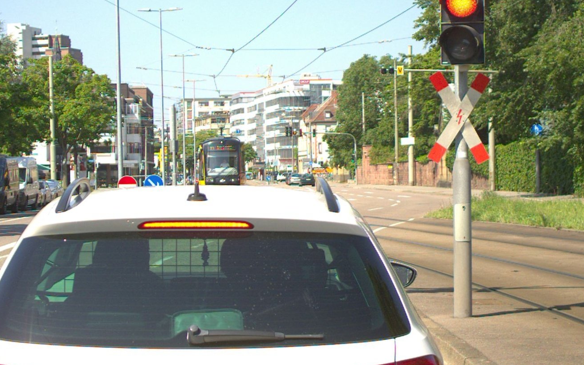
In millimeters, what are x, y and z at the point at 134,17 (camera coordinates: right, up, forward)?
(-5016, 5240, 48750)

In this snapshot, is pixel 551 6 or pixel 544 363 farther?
pixel 551 6

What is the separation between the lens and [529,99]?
59.8m

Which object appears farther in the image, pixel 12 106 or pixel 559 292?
pixel 12 106

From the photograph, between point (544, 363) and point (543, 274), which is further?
point (543, 274)

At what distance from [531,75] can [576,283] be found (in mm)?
45203

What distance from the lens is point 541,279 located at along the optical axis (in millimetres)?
18859

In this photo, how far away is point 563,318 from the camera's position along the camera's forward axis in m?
13.8

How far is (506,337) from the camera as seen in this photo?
12.3 m

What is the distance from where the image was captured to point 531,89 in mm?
59548

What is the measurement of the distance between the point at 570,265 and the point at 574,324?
8.04m

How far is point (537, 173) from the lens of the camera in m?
73.3

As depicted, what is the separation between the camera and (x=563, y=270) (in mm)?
20588

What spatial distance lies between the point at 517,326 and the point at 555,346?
1542 millimetres

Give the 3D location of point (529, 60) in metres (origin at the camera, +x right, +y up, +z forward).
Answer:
(9.48, 4.83, 61.50)

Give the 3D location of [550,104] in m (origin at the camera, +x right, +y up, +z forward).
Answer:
(10.03, 3.02, 59.90)

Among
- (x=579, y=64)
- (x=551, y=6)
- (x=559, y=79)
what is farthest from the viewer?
(x=559, y=79)

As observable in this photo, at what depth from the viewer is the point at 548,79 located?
56.0 m

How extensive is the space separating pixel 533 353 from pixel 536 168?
207 feet

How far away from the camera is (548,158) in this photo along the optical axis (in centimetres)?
7046

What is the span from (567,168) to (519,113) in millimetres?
7679

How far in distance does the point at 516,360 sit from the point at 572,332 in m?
1.99

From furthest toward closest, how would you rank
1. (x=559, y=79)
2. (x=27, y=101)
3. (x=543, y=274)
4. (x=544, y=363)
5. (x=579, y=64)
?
1. (x=27, y=101)
2. (x=559, y=79)
3. (x=579, y=64)
4. (x=543, y=274)
5. (x=544, y=363)
